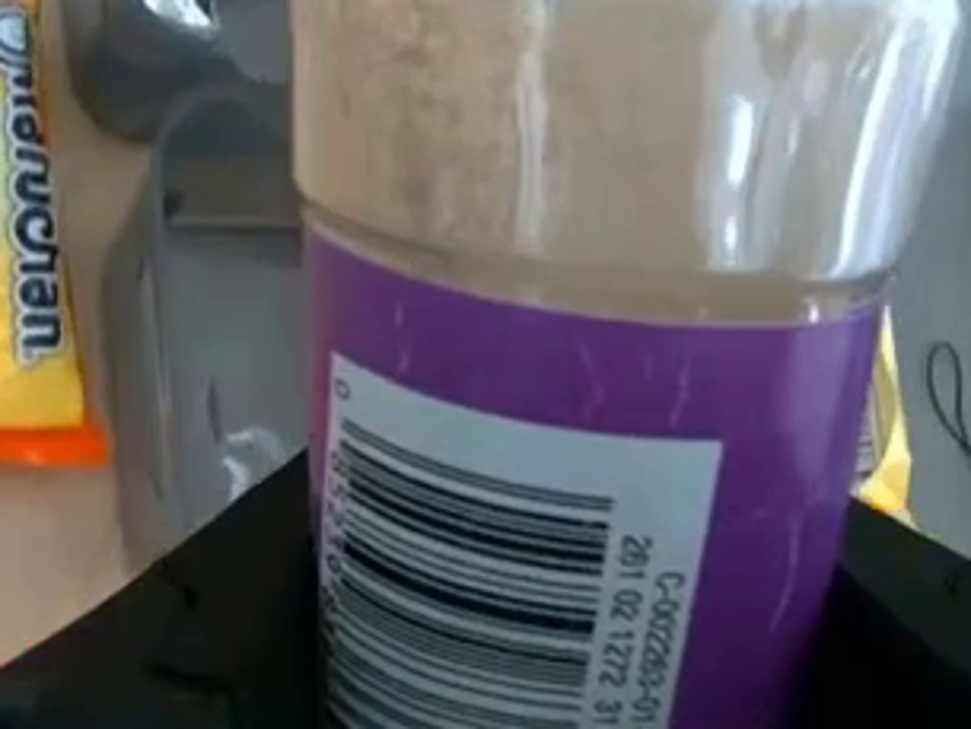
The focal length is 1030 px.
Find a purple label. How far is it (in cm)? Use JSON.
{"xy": [587, 466], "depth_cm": 6.0}
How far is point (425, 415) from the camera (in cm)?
6.2
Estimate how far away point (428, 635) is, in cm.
6.6
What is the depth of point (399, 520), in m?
0.065
